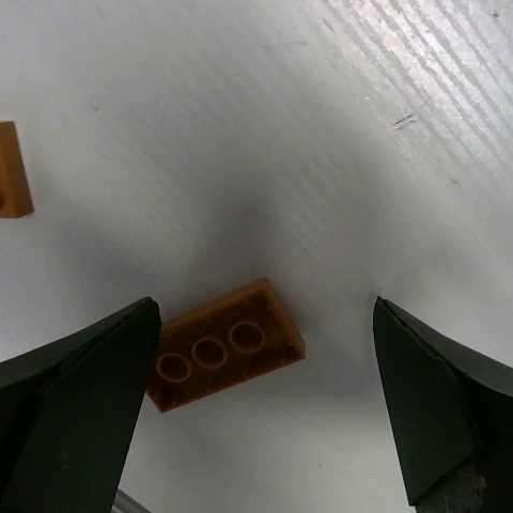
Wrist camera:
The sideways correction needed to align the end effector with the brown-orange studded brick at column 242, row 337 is 0.9 cm to the left.
